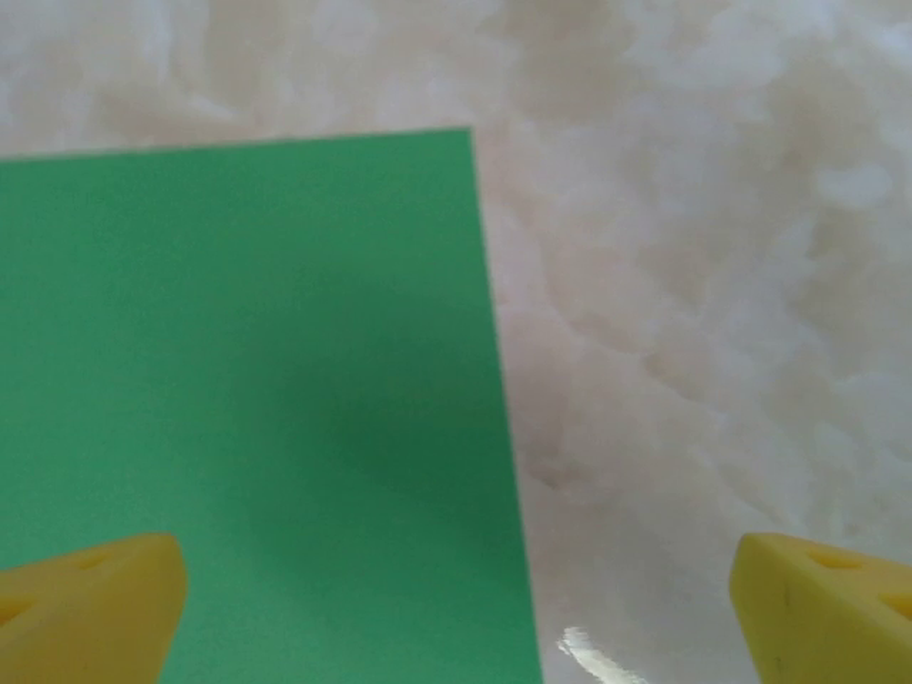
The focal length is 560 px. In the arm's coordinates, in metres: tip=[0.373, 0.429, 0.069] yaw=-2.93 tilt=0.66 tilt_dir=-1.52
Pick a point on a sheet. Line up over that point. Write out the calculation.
Sheet: at (242, 385)
Spot straight below the gripper: (434, 525)
Offset right in the picture ≈ -0.050 m
Offset up in the picture ≈ 0.035 m
Picture right, in the arm's axes = (cos(yaw), sin(yaw)) = (cos(-2.93), sin(-2.93)) = (-0.978, -0.210)
Picture up, in the arm's axes = (-sin(yaw), cos(yaw)) = (0.210, -0.978)
Move = offset right * picture right + offset up * picture up = -0.050 * (-0.978, -0.210) + 0.035 * (0.210, -0.978) = (0.056, -0.024) m
Target = tip + move = (0.373, 0.429) + (0.056, -0.024) = (0.429, 0.405) m
Distance to move = sqrt(0.056^2 + (-0.024)^2) = 0.061 m
Lined up already (within 0.02 m)? 0.061 >= 0.02, so no
